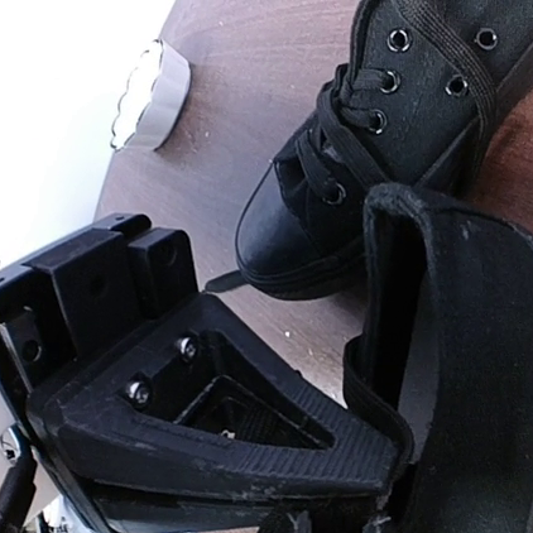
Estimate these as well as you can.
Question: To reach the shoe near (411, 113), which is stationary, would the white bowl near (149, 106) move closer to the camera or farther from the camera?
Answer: closer

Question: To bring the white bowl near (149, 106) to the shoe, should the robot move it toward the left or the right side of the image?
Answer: right

